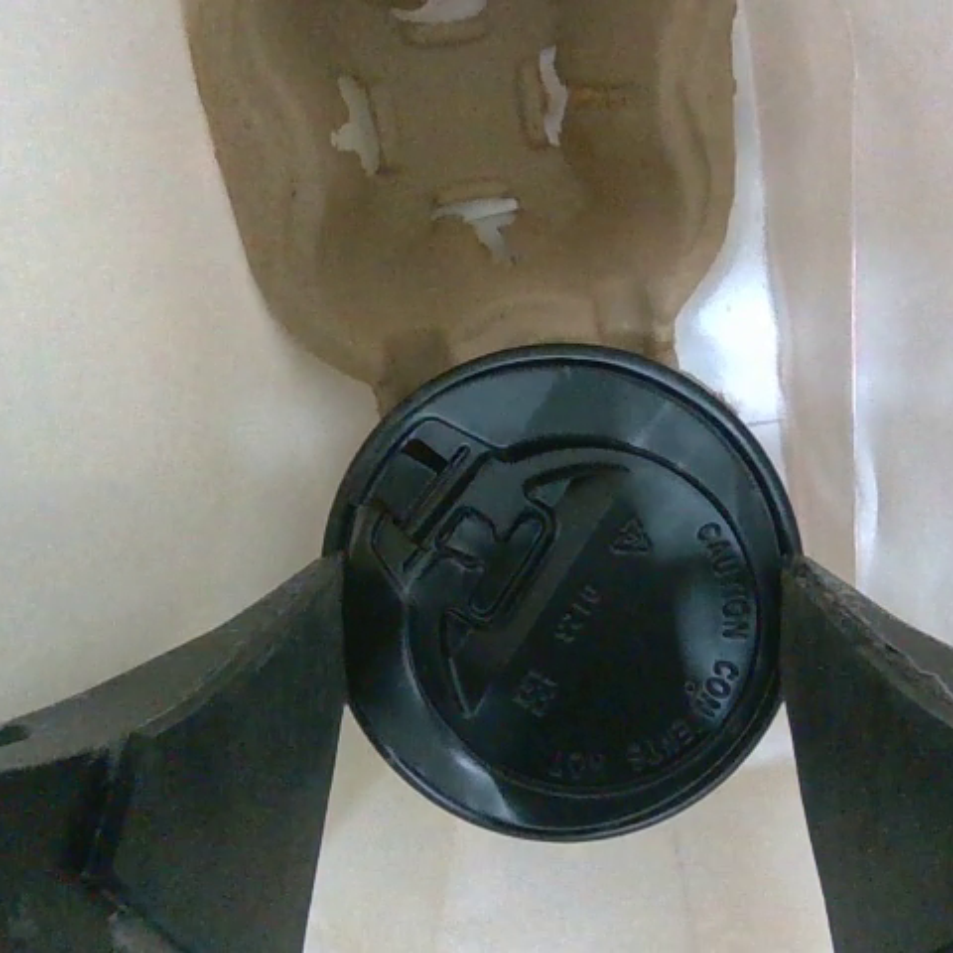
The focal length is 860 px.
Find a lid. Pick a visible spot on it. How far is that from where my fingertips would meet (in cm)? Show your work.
Where the fingertips would meet: pixel (566, 576), depth: about 15.0 cm
Lid: pixel (564, 527), depth: about 13.9 cm
Forward = object depth - fingertip depth = 13.9 - 15.0 = -1.1 cm
Right of the fingertips: about 0.0 cm
Down from the fingertips: about -0.9 cm
Straight-line distance = sqrt(forward^2 + right^2 + down^2) = sqrt((-1.1)^2 + 0.0^2 + (-0.9)^2) = 1.4 cm
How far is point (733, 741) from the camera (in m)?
0.147
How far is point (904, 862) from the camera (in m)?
0.096
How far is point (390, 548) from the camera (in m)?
0.140
